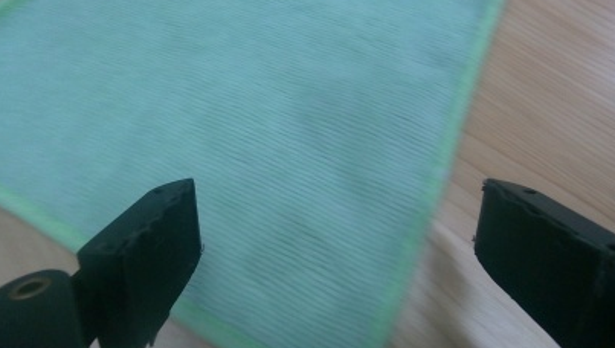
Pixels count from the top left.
Operator: What is the distance between the camera and the surface at (238, 144)?
Robot: 14.2 cm
Operator: between the surface at (144, 16) and the surface at (553, 315) which is further from camera
Robot: the surface at (144, 16)
Operator: What is the depth value of the surface at (173, 19)?
Robot: 17.9 cm
Operator: What depth would a depth sensor at the camera report for the surface at (383, 63)?
Robot: 15.5 cm
Operator: Need depth of the surface at (396, 339) from the camera.
Robot: 10.7 cm
